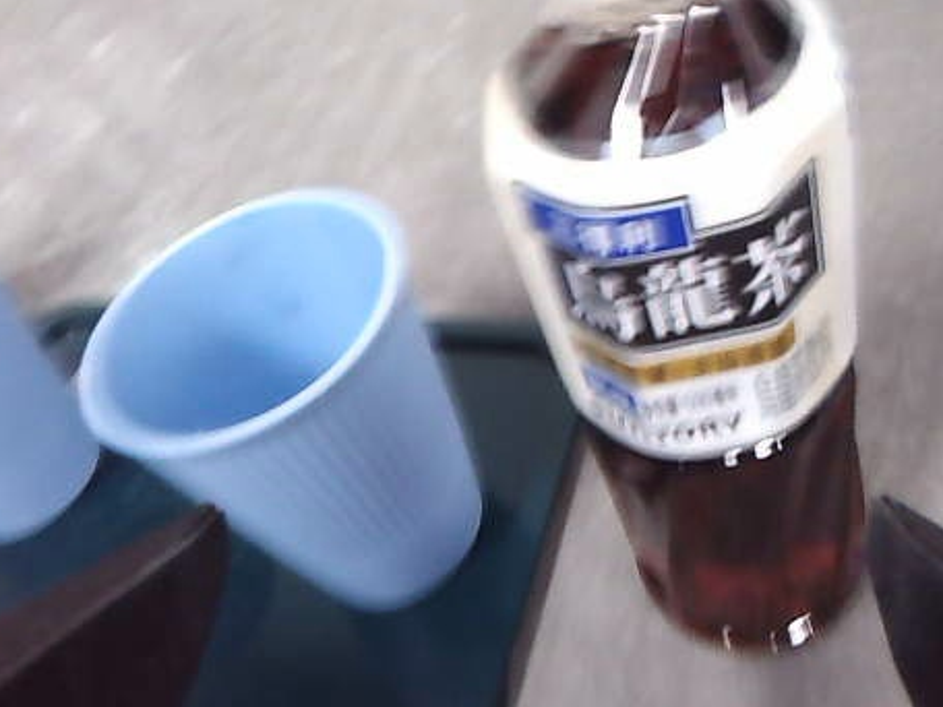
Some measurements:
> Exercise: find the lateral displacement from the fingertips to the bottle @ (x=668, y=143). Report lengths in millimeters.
17 millimeters to the right, more or less.
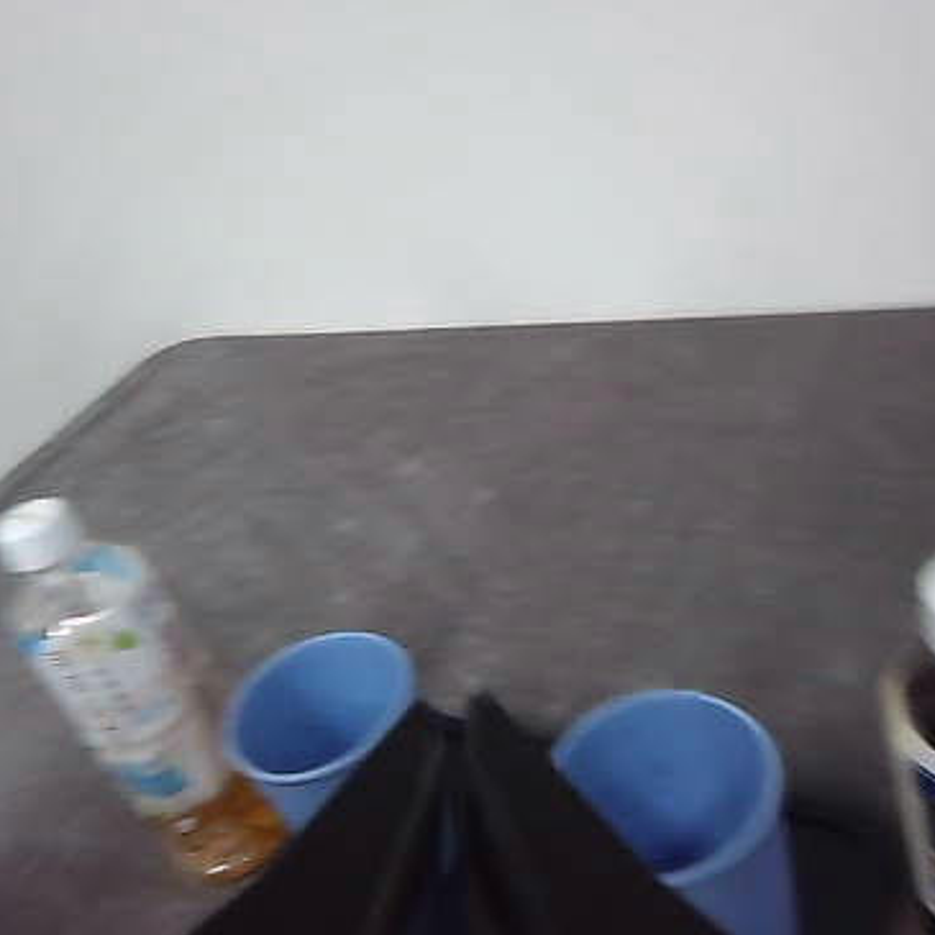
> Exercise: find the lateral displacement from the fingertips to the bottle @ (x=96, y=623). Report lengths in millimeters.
144 millimeters to the left, more or less.
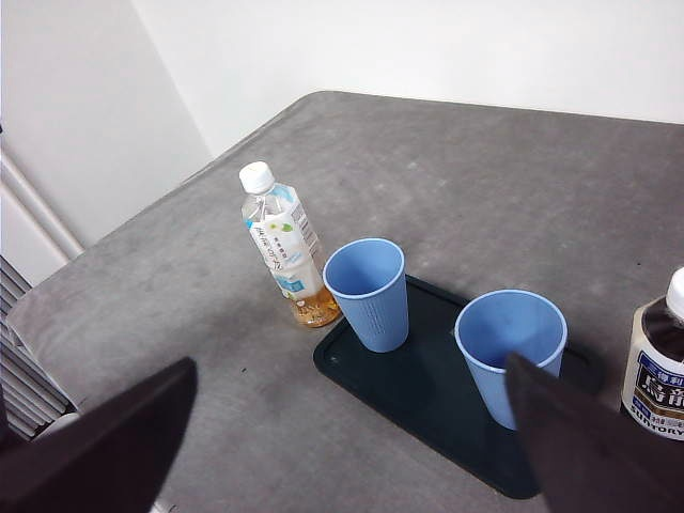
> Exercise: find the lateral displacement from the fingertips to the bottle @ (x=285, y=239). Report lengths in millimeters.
64 millimeters to the left, more or less.
